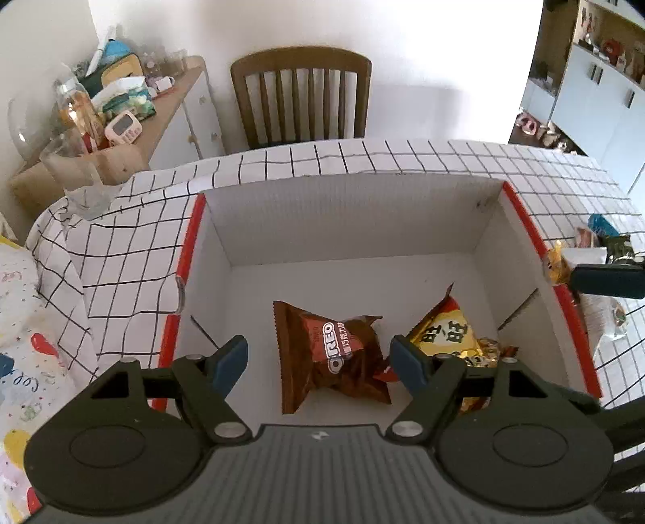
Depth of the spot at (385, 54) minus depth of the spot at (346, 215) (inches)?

The gap is 21.2 inches.

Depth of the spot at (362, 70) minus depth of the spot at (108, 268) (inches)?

The gap is 16.5 inches.

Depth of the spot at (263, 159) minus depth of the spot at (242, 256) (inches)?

The gap is 4.7 inches.

